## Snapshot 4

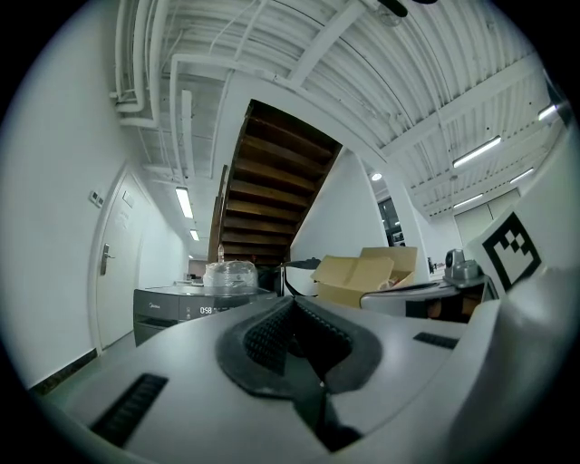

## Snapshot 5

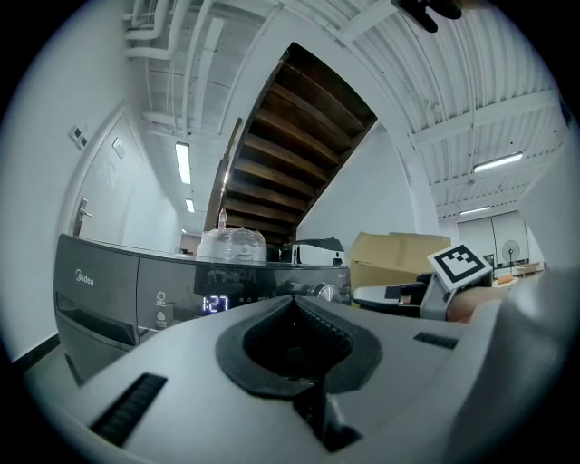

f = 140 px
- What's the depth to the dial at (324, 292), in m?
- Around 0.221 meters.
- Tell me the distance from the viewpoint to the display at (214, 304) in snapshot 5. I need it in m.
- Around 0.145 meters.
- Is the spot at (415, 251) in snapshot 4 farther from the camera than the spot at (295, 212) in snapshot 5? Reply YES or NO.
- NO.
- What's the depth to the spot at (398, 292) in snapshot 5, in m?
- Around 0.142 meters.
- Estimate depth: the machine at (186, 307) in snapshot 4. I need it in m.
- Around 0.376 meters.
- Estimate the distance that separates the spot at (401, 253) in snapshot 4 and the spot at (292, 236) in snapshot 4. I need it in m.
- Around 1.714 meters.
